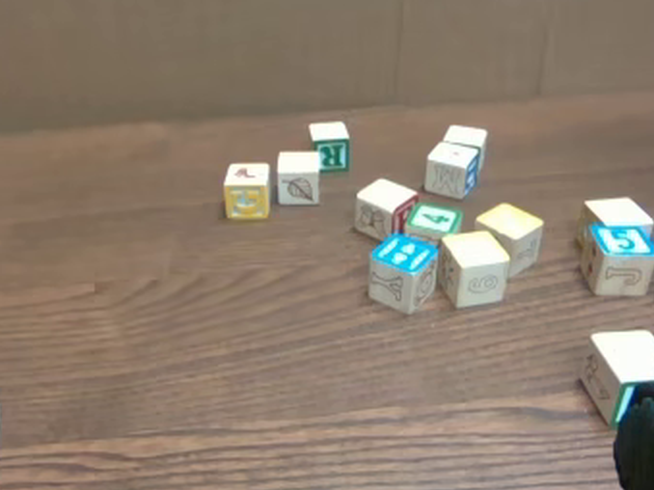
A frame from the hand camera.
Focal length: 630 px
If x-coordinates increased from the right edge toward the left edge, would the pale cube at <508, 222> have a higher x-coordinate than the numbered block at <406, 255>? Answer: No
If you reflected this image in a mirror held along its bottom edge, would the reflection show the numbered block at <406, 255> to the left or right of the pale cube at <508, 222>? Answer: Left
